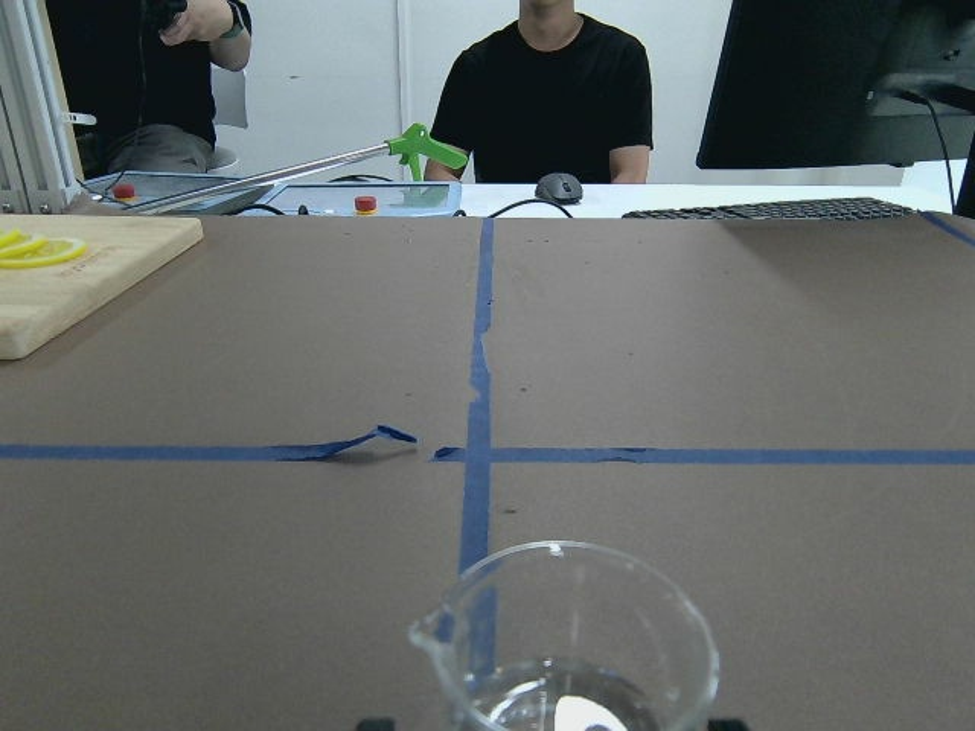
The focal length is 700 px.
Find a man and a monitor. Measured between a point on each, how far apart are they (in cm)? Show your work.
Man: pixel (546, 98), depth: about 153.8 cm
Monitor: pixel (814, 79), depth: about 67.4 cm
Difference across the image: about 36.0 cm
Depth difference = 153.8 - 67.4 = 86.4 cm
Total distance = sqrt(difference across the image^2 + depth difference^2) = sqrt(36.0^2 + 86.4^2) = 93.6 cm
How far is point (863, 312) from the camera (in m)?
0.440
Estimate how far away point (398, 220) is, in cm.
63.5
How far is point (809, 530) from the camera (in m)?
0.248
